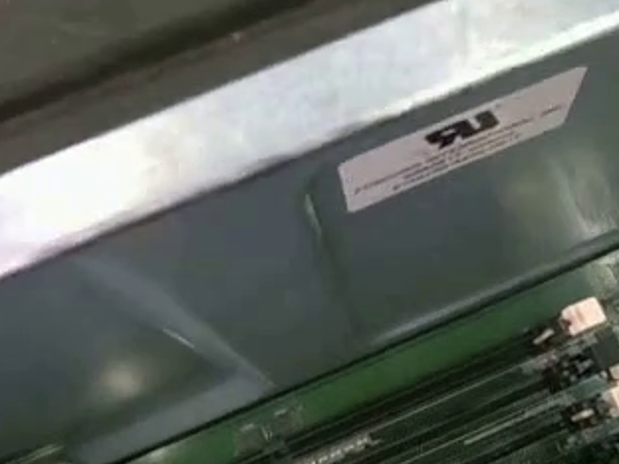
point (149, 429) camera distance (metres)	0.192
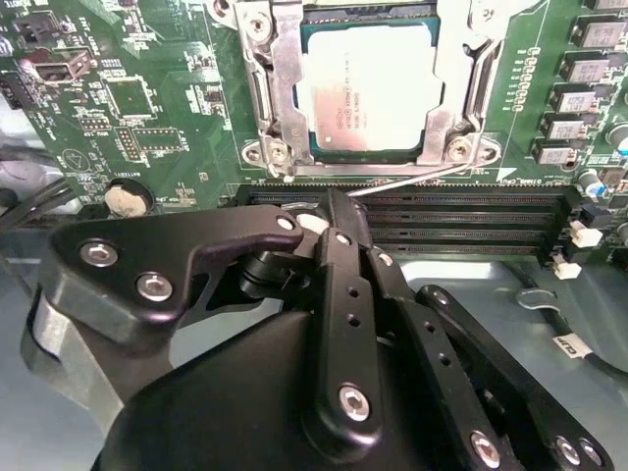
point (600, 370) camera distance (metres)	0.156
